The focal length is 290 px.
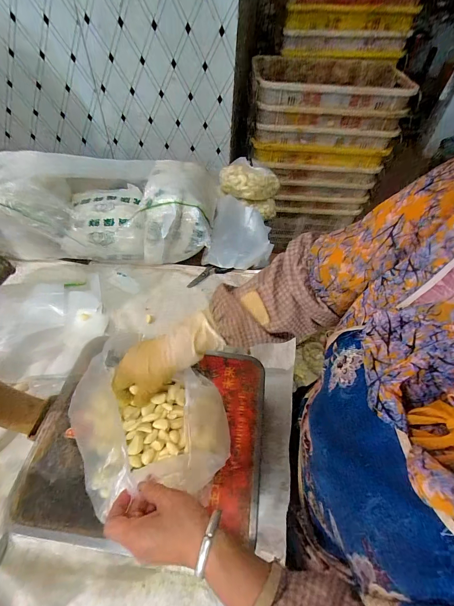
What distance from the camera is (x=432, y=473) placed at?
6.70 inches

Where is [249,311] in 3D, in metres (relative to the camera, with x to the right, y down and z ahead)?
(0.028, 0.011, 0.363)

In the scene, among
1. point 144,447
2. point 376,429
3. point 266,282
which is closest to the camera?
point 376,429

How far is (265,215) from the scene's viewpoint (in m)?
0.915

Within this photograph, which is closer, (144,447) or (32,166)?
(144,447)

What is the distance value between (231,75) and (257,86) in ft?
0.362

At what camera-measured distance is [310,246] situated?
354 millimetres

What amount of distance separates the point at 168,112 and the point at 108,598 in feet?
4.596

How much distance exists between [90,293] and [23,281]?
0.176 meters

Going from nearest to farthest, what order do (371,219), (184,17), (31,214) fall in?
(371,219) < (31,214) < (184,17)

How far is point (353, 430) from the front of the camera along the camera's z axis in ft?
0.798

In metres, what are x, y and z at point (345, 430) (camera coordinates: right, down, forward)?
(0.103, 0.111, 0.250)

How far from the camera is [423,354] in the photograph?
0.214 m

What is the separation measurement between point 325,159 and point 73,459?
145.6cm

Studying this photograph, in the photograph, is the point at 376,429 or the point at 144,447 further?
the point at 144,447

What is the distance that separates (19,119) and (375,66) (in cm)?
167.7

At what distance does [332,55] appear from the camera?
1357 millimetres

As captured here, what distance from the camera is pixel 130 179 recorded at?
839 millimetres

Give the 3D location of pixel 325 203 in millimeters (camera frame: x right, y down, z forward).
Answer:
(520, -523, 1516)

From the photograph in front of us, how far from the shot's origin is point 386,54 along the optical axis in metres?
1.386

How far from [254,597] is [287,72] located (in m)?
1.925

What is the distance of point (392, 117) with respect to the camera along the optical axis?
119.3cm

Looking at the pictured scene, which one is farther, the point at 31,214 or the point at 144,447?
the point at 31,214
